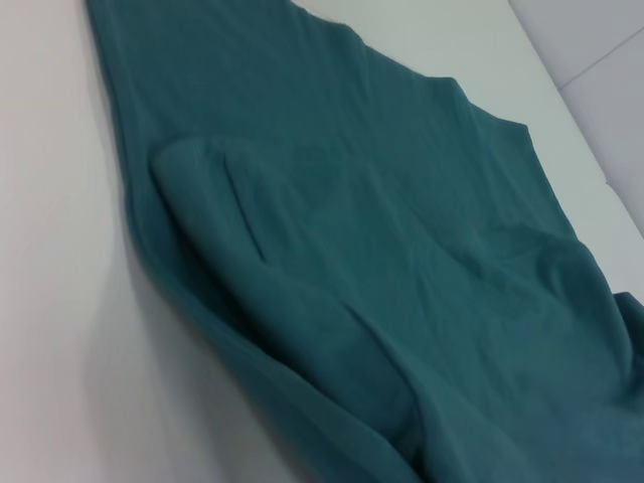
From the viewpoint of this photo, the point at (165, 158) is 27 centimeters away.
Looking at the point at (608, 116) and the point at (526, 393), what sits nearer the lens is the point at (526, 393).
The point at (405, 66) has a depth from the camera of 56 centimeters.
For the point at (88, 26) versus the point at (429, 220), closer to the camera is the point at (88, 26).
